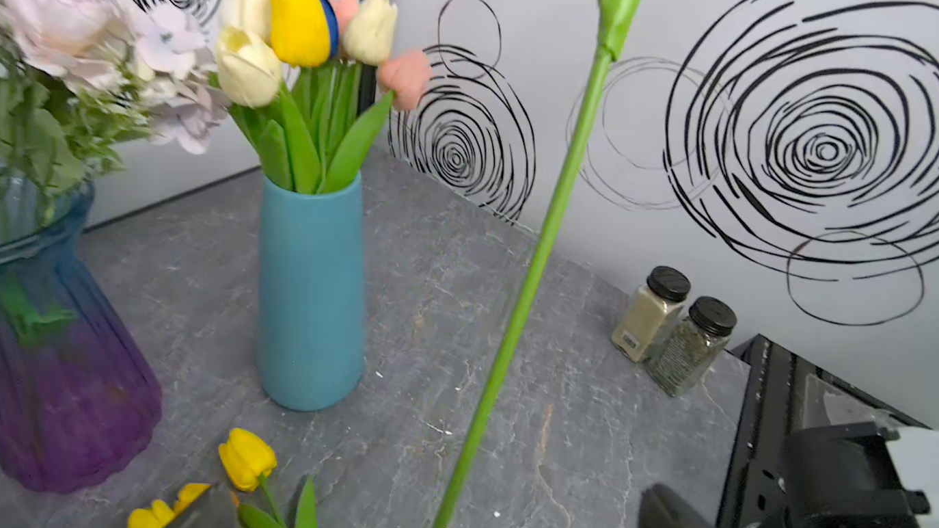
**Question:** If the blue vase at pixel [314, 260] were pushed a little toward the right edge of the frame, would it get farther from the centre?
**Answer:** No.

**Question:** If you counted objects on each side of the photo's vertical midline, which side's count, right or left, would include the blue vase?
**Answer:** Left.

